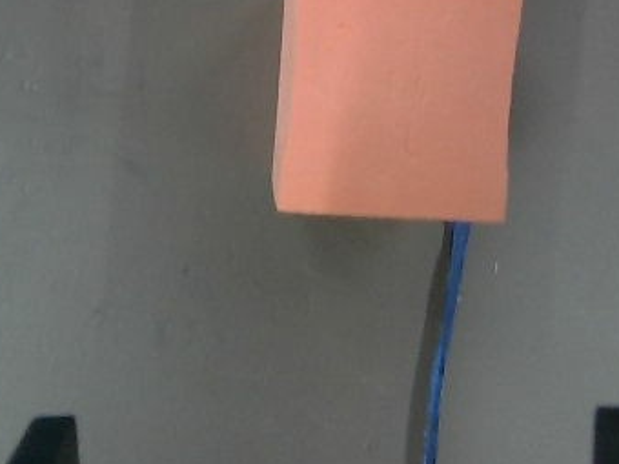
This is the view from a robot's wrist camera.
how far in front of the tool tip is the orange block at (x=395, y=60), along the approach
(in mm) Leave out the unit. 61
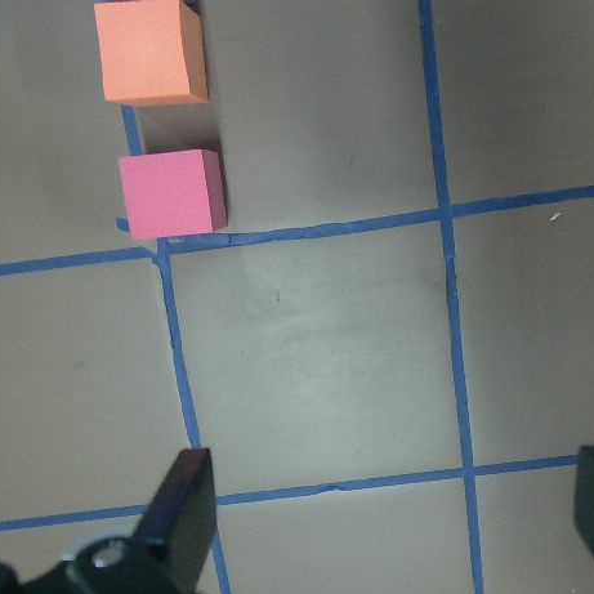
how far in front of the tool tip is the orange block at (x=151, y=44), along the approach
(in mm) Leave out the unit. 283
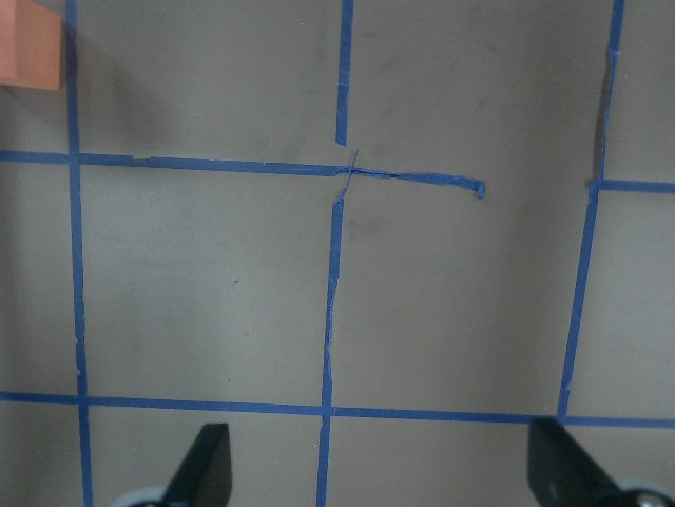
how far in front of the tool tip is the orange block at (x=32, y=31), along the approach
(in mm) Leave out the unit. 252
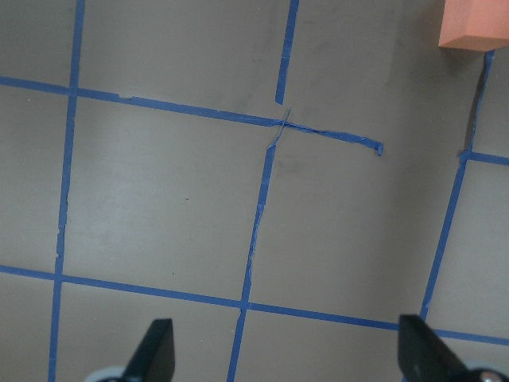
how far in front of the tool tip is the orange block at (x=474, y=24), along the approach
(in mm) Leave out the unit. 237
